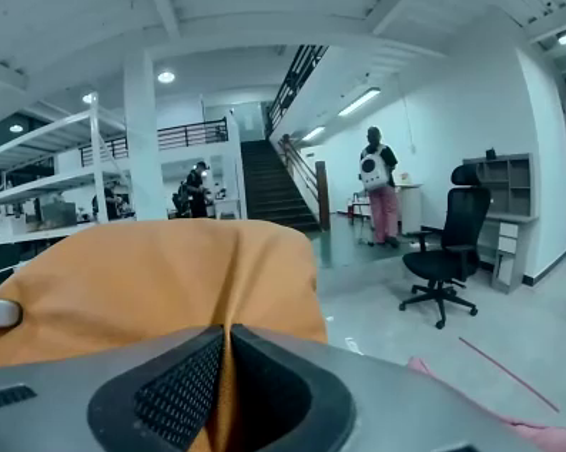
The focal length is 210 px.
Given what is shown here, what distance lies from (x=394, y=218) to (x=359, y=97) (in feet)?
6.856

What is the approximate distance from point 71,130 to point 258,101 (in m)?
6.538

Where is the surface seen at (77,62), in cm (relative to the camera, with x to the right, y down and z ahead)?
(-192.2, -169.5, 119.5)

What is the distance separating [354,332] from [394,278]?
3.412ft

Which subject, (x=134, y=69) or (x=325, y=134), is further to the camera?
(x=325, y=134)

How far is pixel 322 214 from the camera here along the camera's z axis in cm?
400.5

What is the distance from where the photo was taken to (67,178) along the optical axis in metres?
1.018

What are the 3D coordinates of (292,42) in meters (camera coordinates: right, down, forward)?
(0.200, -1.841, 1.831)

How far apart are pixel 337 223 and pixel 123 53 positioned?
439.0cm

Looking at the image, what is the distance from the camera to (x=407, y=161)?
132.01 inches

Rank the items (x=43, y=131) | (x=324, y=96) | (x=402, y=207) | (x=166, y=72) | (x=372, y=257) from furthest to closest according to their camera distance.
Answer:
1. (x=166, y=72)
2. (x=324, y=96)
3. (x=402, y=207)
4. (x=372, y=257)
5. (x=43, y=131)

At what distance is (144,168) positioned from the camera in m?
1.584

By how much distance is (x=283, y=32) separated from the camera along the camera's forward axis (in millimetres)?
1678

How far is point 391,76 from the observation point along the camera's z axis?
319.7cm

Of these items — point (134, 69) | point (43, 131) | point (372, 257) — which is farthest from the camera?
point (372, 257)

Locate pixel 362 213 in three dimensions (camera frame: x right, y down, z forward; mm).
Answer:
(1703, -266, 4662)

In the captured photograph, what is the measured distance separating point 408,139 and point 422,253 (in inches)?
86.94

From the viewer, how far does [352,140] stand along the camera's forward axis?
466.6 cm

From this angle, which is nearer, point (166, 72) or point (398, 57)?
point (398, 57)

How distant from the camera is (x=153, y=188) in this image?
1.641m

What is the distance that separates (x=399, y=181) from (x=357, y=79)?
182.9cm

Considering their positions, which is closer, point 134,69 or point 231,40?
point 134,69

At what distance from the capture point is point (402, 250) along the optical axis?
2.527 metres
